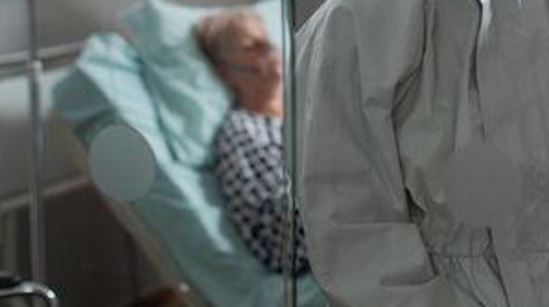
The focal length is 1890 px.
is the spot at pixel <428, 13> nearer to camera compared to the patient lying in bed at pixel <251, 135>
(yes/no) yes
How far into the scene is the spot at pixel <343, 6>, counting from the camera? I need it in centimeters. I'd say 303.6 centimeters.
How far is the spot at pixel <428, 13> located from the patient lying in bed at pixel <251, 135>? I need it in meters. About 1.663 meters apart.
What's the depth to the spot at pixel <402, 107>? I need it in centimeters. It's roughly 299.1 centimeters from the lens.
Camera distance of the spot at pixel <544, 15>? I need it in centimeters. Close to 299.5 centimeters.
